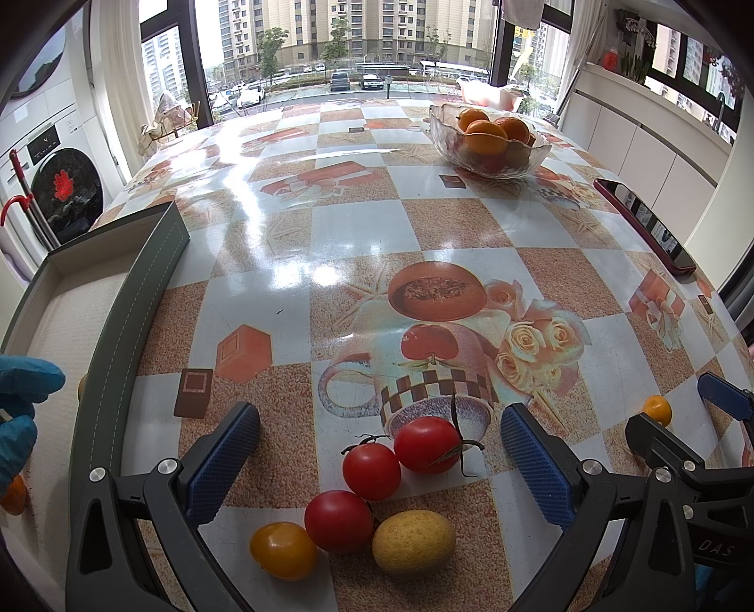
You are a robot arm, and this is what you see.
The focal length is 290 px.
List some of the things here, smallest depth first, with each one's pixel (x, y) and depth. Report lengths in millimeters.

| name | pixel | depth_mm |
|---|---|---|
| orange fruit | [285, 550] | 68 |
| red tomato | [337, 521] | 73 |
| red tomato | [372, 471] | 86 |
| red tomato | [419, 443] | 91 |
| orange fruit | [483, 137] | 194 |
| orange fruit | [516, 129] | 202 |
| glass fruit bowl | [492, 156] | 207 |
| orange fruit | [467, 116] | 245 |

